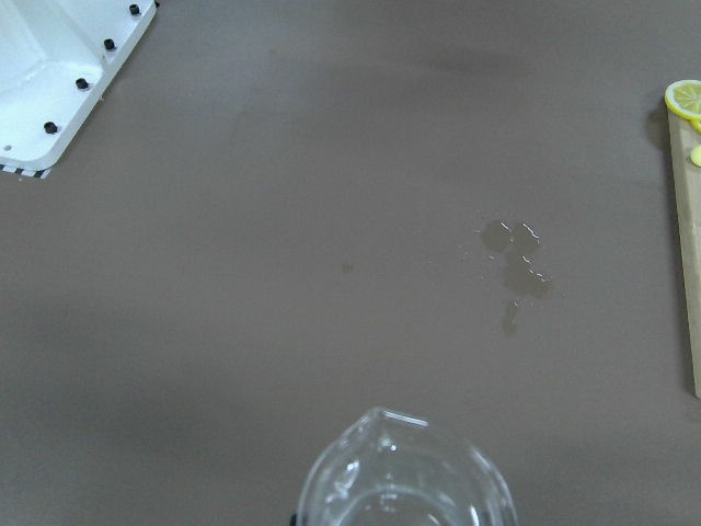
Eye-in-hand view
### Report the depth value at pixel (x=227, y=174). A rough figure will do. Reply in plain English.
Pixel (x=227, y=174) lies at roughly 47 cm from the camera.

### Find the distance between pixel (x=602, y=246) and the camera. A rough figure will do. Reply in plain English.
From where the picture was taken, pixel (x=602, y=246) is about 44 cm away.

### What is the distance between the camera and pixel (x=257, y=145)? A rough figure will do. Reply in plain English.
Pixel (x=257, y=145) appears at a camera distance of 49 cm.

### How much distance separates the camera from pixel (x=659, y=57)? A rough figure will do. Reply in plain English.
The depth at pixel (x=659, y=57) is 56 cm.

